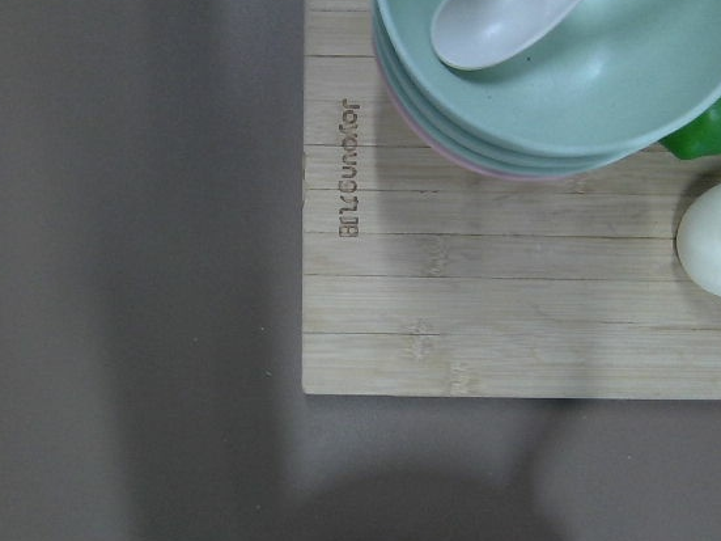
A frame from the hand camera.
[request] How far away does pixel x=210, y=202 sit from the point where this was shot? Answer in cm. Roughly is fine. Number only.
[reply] 33
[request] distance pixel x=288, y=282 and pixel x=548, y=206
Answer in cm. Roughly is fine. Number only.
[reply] 14
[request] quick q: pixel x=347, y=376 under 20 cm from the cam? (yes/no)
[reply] No
